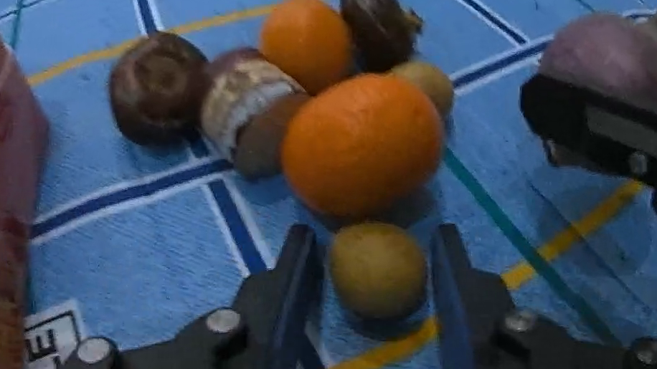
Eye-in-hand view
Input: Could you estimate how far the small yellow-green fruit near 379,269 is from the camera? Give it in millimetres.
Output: It's roughly 106 millimetres from the lens.
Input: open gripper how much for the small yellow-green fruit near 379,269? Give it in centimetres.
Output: Probably around 2.5 centimetres.
